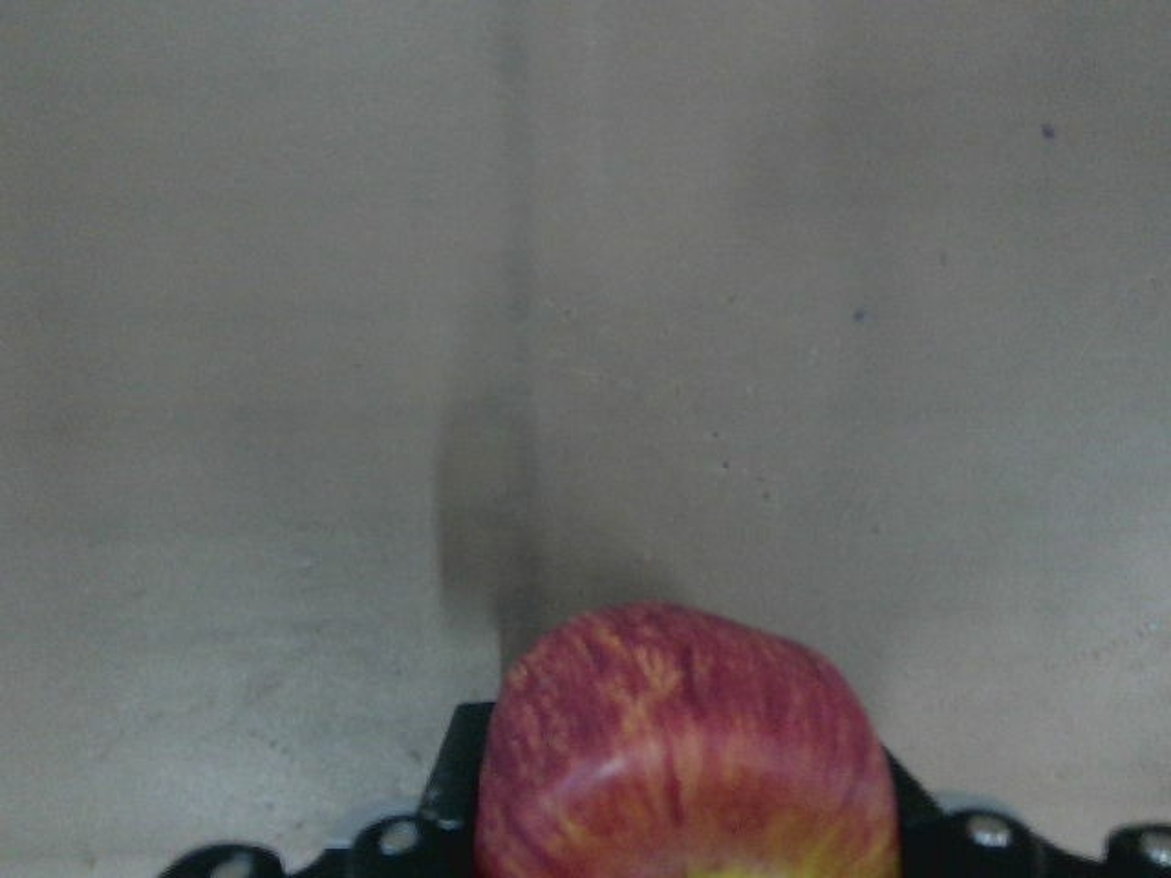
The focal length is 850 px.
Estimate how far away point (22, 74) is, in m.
0.146
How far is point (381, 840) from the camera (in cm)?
10.8
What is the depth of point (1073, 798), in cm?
17.0
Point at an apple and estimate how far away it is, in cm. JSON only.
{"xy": [672, 741], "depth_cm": 10.9}
